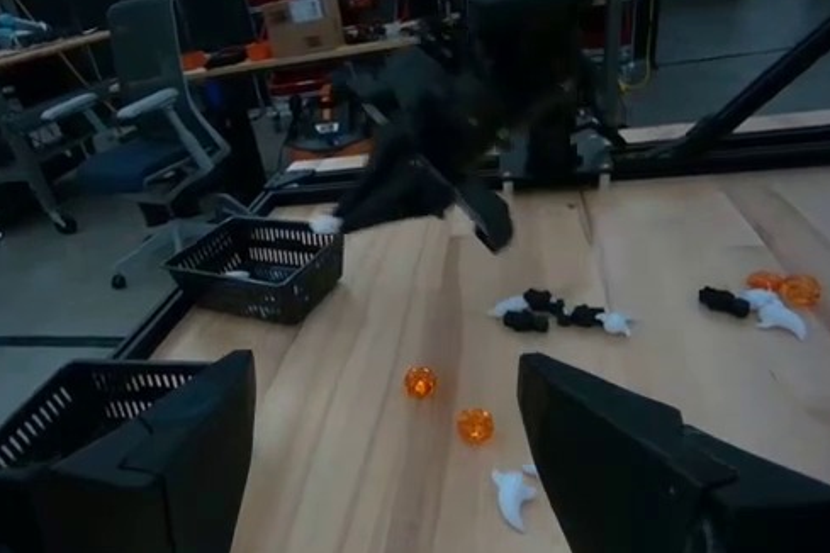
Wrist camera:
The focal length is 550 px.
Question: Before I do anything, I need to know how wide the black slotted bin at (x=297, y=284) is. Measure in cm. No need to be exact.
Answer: 16

